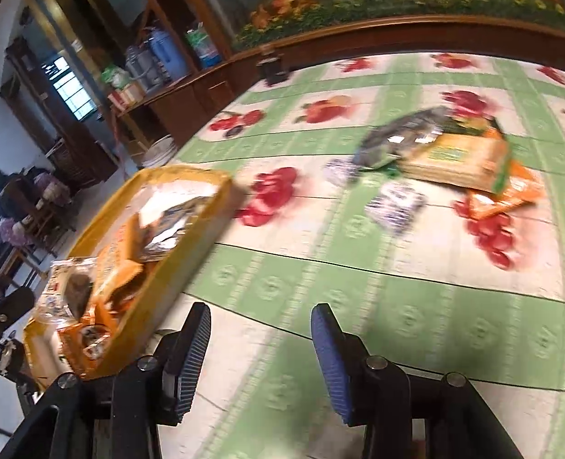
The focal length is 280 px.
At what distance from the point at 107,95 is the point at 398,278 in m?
2.26

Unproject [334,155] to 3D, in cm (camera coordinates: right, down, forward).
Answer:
(5.7, -8.0, 29.4)

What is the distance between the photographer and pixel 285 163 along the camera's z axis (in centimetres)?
31.7

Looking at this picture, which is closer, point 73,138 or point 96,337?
point 96,337

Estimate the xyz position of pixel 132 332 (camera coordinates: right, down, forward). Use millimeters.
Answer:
(-120, 84, 193)

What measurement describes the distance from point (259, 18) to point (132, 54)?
0.81 metres

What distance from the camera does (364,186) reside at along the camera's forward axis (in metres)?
0.25

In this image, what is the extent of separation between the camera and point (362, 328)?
0.532 ft

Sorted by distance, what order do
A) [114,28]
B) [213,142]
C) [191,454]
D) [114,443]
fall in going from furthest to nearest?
[114,28], [213,142], [191,454], [114,443]

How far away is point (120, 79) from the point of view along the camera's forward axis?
1505 millimetres

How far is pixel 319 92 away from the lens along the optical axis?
43.6cm

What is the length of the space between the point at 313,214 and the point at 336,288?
8.0 centimetres

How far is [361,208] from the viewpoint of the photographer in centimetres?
22.9

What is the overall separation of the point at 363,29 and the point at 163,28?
1117 mm

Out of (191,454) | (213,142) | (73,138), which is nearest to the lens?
(191,454)

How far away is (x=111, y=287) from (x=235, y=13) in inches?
57.50

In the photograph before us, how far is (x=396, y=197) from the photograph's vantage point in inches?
8.00

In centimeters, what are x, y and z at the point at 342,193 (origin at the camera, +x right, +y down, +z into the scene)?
(5.5, -3.2, 25.0)

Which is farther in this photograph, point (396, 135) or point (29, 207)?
point (29, 207)

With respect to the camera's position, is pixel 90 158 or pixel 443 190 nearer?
pixel 443 190

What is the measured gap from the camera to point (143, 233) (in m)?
0.28

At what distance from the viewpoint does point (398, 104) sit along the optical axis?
1.065 feet

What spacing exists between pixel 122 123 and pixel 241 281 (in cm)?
220.4
